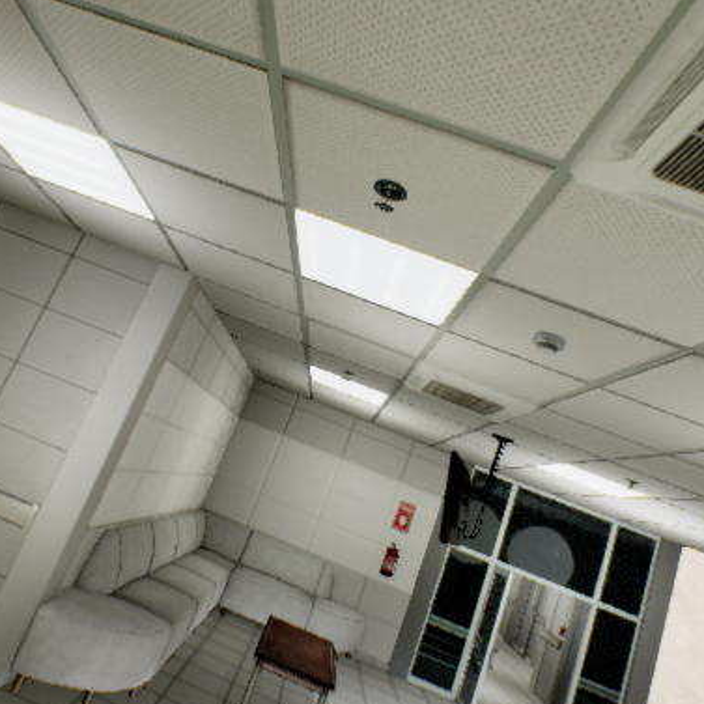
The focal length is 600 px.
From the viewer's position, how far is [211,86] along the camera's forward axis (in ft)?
7.06

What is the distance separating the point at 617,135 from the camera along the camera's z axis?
1.63m

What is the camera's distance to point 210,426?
7790 mm

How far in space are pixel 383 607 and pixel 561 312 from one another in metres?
7.42

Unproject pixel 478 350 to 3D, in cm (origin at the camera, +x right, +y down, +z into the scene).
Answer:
(82, -2, 400)

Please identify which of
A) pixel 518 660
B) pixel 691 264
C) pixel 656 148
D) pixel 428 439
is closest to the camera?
pixel 656 148

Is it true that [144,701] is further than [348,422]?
No

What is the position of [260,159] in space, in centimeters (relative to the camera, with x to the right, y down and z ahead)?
(-41, -84, 256)

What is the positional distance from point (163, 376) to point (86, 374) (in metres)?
0.69

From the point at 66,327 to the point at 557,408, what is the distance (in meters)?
3.93

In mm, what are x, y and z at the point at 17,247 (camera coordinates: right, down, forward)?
(-2839, -892, 4866)

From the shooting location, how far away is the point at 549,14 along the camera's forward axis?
1388mm

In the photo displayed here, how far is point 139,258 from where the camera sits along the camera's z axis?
193 inches

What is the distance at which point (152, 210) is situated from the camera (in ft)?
12.3

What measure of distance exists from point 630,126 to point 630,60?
19 centimetres

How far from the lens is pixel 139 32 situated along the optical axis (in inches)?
78.3

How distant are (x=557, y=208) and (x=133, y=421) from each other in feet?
12.5

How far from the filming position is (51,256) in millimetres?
4863

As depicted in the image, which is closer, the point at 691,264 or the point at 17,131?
the point at 691,264

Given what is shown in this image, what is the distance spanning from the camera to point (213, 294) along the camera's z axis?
5.25 metres

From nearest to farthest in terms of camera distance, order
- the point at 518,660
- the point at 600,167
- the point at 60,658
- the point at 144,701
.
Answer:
1. the point at 600,167
2. the point at 60,658
3. the point at 144,701
4. the point at 518,660

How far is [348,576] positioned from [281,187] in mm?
7717
